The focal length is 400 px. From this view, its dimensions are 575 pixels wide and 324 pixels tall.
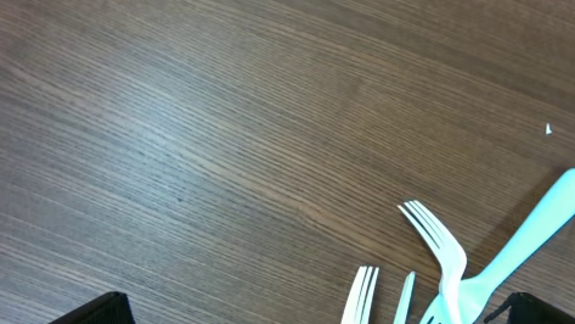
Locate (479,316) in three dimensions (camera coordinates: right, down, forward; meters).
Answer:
(0.115, 0.092, 0.223)

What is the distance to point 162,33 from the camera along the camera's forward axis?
267 mm

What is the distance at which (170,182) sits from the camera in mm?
244

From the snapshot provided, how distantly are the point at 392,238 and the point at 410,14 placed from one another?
0.15 meters

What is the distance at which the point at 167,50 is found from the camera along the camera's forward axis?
0.868 feet

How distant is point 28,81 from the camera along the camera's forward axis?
26.0 cm

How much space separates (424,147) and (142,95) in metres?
0.18

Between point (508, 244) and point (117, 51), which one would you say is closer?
point (508, 244)

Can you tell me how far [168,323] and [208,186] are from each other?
0.08 metres

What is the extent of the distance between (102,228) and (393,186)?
0.574 ft

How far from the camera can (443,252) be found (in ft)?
0.74

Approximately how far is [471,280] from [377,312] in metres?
0.06

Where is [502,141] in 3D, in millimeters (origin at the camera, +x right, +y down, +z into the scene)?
(142, -13, 249)

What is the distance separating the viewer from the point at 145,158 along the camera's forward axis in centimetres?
24.8

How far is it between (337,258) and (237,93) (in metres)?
0.12

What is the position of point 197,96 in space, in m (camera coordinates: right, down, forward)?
(-0.056, -0.041, 0.257)

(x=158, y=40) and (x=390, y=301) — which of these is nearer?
(x=390, y=301)

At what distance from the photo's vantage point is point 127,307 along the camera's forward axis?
3.83 inches

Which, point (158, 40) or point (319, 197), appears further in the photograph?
point (158, 40)

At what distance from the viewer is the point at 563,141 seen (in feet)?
0.81

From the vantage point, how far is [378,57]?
263mm
